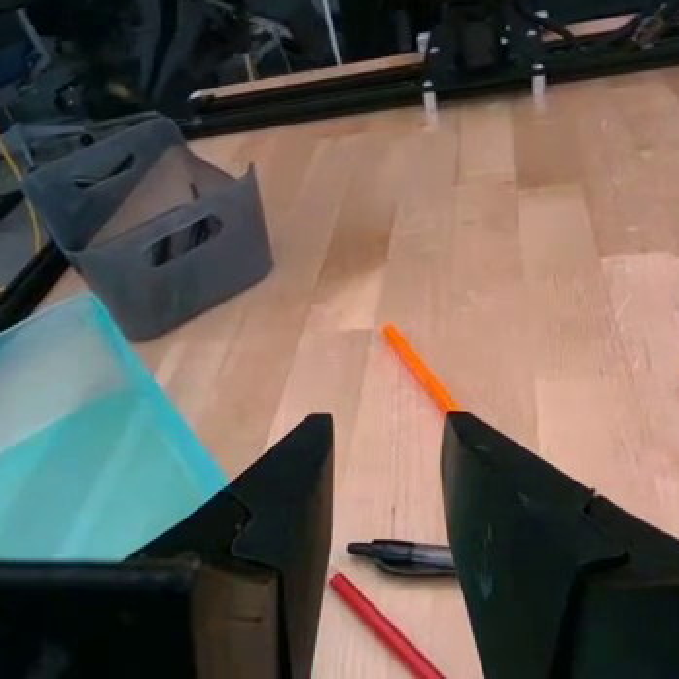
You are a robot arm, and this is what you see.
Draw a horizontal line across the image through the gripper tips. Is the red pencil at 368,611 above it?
Nope.
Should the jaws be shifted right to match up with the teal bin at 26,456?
Nope
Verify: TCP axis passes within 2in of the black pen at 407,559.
Nope
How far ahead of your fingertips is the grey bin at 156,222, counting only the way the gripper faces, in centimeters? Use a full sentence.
Projected onto the approach axis, the distance from the fingertips to the grey bin at 156,222 comes to 30.8cm.
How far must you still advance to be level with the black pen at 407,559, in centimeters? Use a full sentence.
Along the tool axis, the black pen at 407,559 sits beyond the tool tip by 12.2cm.
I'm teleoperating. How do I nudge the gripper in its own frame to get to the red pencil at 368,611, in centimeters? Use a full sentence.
In the end effector's frame, the offset from the fingertips to the red pencil at 368,611 is 0.4cm to the right, 13.7cm down and 10.5cm forward.
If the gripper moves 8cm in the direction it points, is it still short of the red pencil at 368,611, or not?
Yep
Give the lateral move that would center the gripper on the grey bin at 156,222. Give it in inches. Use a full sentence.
The off-center distance of the grey bin at 156,222 from the gripper centerline is 4.9in to the left.
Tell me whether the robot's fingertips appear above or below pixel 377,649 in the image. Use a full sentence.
The robot's fingertips appear above pixel 377,649 in the image.
